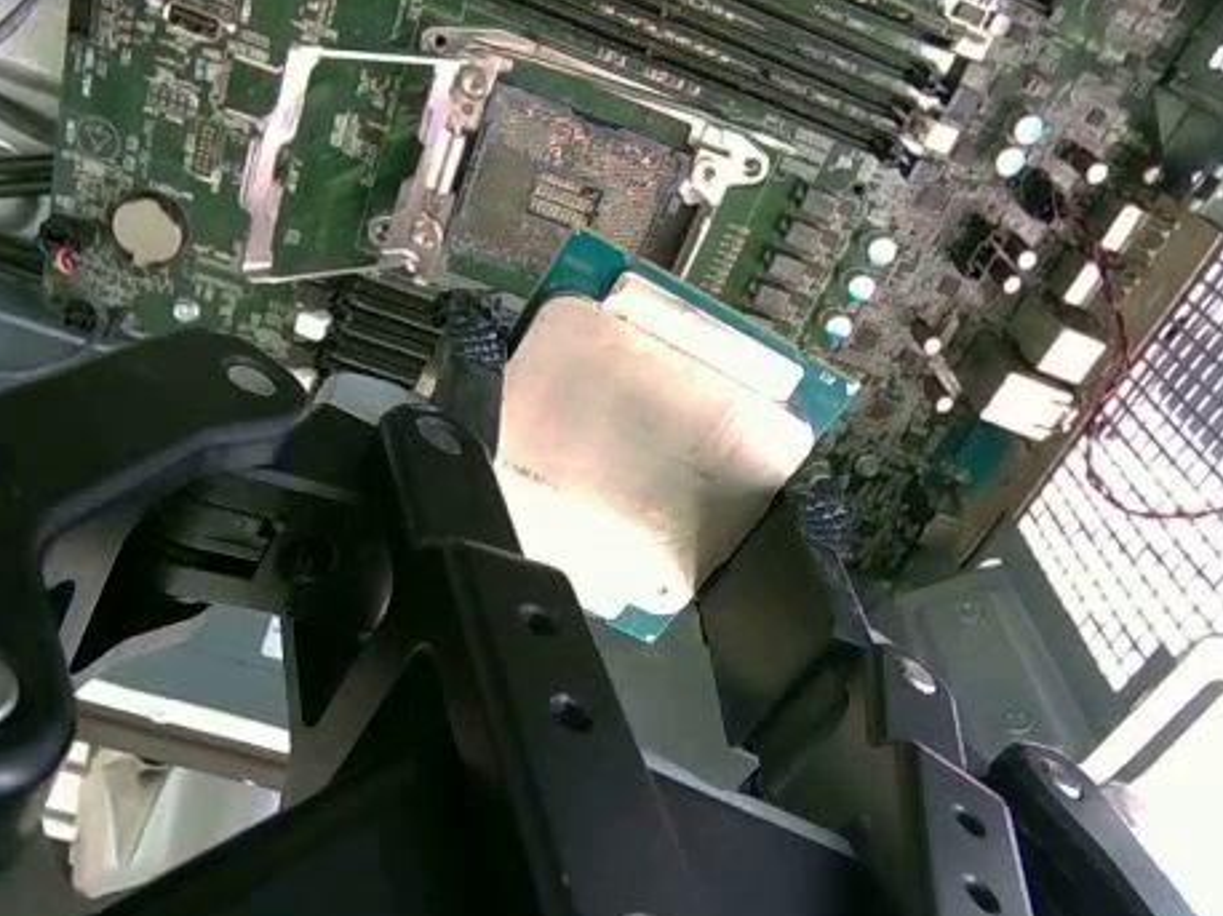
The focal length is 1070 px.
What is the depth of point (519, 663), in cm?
8.0
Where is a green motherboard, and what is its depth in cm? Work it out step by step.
Position in the image: (861, 108)
Edges: (54, 232), (1165, 232)
Size in the image = 1165 - 54 = 1111 px
True size ≈ 32.2 cm
Distance = focal length · true size / size in the image = 1070 · 32.2 / 1111 = 31.0 cm
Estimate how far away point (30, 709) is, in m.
0.064
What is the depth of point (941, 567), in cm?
34.9
